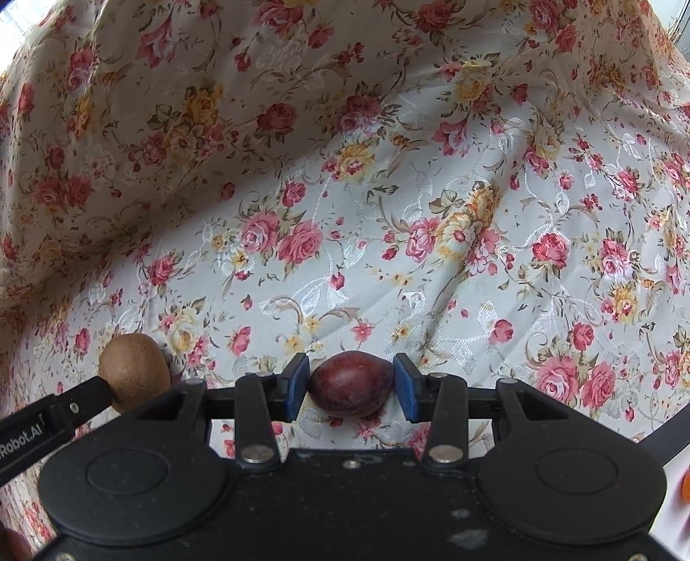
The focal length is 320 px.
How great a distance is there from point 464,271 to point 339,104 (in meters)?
0.13

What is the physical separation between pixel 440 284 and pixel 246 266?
0.12 meters

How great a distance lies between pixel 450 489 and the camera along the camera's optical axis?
0.05 metres

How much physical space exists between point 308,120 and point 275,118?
21 mm

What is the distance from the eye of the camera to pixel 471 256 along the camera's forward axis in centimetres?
17.7

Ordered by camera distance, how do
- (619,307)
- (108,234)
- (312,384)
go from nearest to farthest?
(312,384), (619,307), (108,234)

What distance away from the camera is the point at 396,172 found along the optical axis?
0.18 meters

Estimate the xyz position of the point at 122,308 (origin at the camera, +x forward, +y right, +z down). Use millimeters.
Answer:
(200, -178, 19)

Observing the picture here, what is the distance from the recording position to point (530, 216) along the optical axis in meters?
0.18

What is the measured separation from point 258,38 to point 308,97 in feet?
0.17

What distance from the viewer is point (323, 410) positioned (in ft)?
0.42

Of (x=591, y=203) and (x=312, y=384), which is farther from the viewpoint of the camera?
(x=591, y=203)

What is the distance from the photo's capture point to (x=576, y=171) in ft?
0.60

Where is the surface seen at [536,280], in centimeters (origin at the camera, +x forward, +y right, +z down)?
(16.6, 10.6, -0.2)

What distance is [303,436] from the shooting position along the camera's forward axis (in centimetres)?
16.1

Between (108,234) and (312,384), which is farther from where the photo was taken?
(108,234)

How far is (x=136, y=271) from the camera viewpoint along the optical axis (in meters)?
0.21

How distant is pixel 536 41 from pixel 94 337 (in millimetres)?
393

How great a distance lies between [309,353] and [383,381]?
5.9 centimetres

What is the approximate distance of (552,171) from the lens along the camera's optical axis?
0.19 m

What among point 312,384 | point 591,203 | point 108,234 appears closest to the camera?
point 312,384

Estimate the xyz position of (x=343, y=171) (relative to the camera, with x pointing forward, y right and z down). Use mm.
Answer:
(186, -7, -67)
